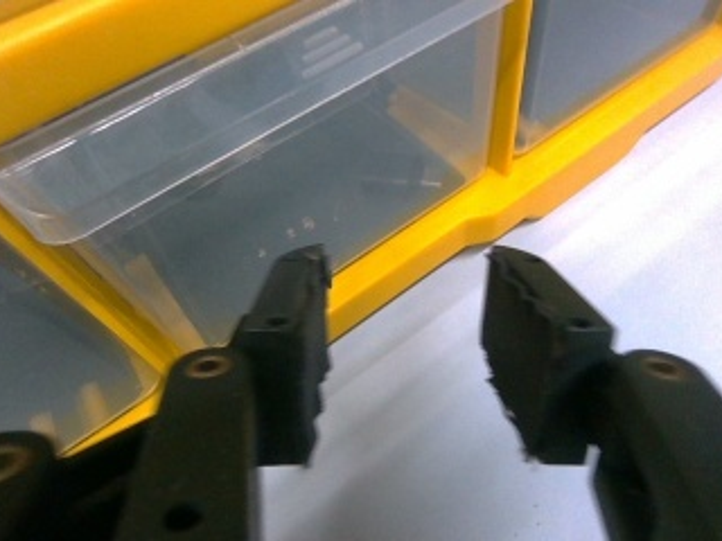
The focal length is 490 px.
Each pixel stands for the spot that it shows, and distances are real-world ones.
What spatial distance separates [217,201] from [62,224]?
0.03 m

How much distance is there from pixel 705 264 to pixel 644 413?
0.422 ft

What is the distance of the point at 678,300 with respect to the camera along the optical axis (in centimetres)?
15.6

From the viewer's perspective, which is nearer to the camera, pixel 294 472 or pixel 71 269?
pixel 71 269

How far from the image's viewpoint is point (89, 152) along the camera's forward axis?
0.242 feet

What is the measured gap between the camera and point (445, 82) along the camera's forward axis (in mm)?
118

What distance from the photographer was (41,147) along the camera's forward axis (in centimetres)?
7.2

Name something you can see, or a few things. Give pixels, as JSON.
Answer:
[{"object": "clear drawer", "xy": [256, 170]}]

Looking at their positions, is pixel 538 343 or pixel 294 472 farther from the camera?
pixel 294 472

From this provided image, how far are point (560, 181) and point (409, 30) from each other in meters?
0.10

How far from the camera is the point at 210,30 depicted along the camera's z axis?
7.6 cm

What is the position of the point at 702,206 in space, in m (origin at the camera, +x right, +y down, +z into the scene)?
(0.123, -0.023, 0.175)

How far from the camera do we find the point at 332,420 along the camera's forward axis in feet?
0.48

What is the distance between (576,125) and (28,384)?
0.18m

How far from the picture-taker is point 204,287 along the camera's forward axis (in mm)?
115

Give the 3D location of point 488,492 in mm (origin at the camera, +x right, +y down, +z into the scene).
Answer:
(34, 60, 132)

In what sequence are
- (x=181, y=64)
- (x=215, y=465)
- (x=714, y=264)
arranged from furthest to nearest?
(x=714, y=264)
(x=181, y=64)
(x=215, y=465)

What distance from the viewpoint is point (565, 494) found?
0.13 meters
